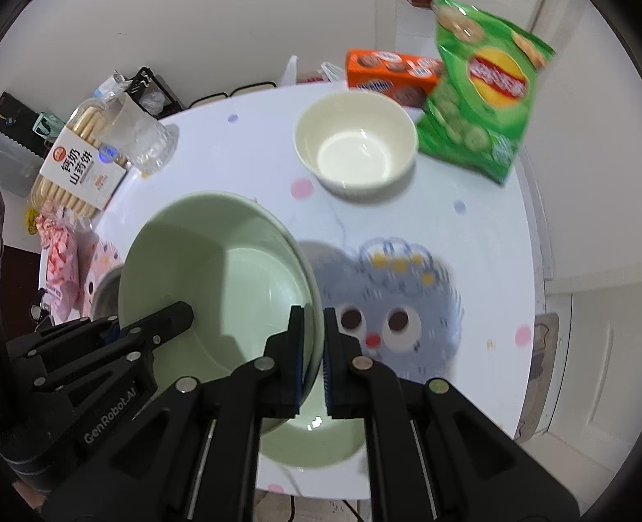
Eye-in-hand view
measured distance the surface at 368,141 to the surface at 226,95 (cm):
90.8
the surface at 226,95 vs the surface at 407,295 nearer camera:
surface at 407,295
the surface at 394,104 observed depth (cm):
19.5
the surface at 380,178 depth (cm):
24.7
